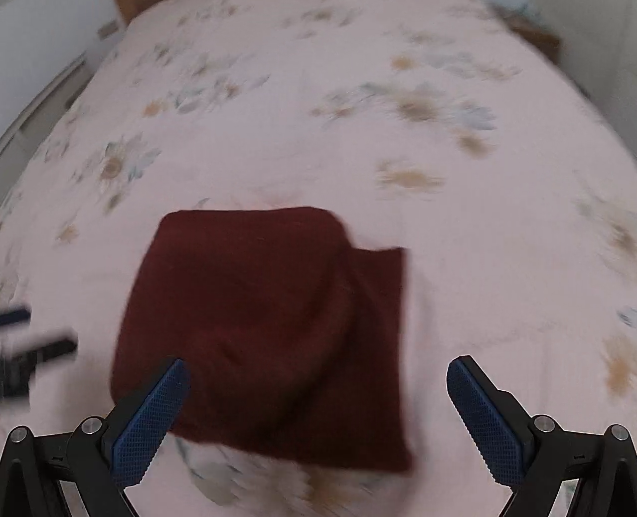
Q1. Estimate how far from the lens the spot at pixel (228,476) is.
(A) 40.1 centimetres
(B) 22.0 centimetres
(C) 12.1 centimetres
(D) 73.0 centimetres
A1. B

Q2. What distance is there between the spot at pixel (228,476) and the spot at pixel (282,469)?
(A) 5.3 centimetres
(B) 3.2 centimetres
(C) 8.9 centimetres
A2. A

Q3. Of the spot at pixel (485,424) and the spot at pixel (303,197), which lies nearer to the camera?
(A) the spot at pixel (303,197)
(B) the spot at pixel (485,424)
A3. B

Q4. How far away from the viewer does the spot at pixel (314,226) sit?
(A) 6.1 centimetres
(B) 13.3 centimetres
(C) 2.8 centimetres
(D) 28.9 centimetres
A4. D

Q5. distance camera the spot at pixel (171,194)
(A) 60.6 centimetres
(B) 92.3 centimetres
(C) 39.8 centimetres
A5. C

